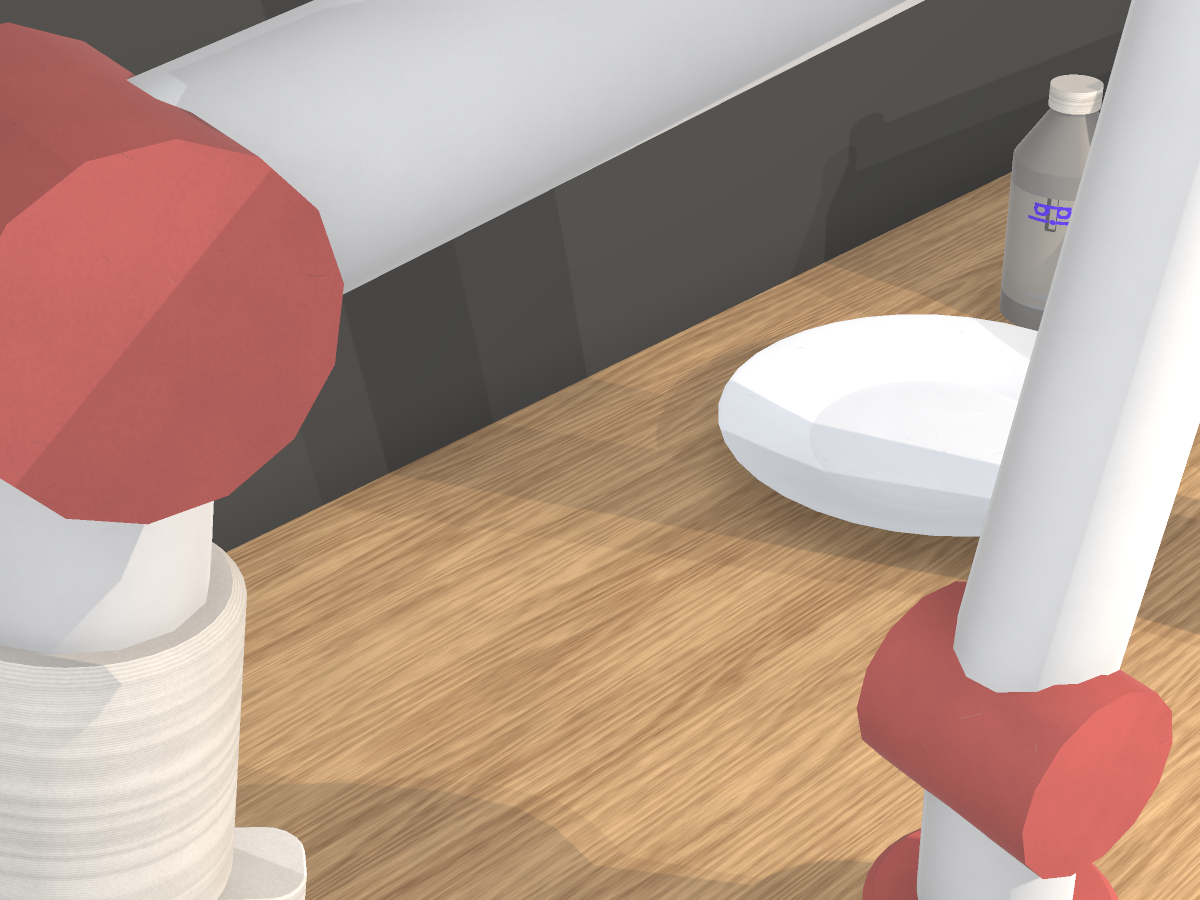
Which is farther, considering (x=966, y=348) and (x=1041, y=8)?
(x=1041, y=8)

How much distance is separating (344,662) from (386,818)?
11.1 cm

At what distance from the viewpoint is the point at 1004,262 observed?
1.141 m

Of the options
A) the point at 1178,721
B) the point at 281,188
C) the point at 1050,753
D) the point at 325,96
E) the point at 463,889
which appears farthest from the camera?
the point at 1178,721

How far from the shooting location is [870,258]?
1.226 meters

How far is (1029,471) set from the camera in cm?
59.0

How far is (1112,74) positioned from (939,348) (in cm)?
53.6

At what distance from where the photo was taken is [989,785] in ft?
1.992

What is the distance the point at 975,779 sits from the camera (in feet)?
2.007

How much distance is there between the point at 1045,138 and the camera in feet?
3.564

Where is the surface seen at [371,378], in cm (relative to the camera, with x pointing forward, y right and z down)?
(98.2, -12.0, -3.7)

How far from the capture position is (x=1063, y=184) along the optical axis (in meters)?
1.081

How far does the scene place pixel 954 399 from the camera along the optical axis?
105.9 centimetres

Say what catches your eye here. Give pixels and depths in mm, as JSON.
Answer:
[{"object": "plate", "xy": [882, 418], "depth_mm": 1043}]

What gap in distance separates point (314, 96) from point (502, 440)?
2.282 ft

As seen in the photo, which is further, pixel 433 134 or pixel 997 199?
pixel 997 199

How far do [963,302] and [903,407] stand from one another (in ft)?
0.479

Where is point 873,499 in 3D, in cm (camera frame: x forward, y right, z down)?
(97.1, 14.2, 2.6)
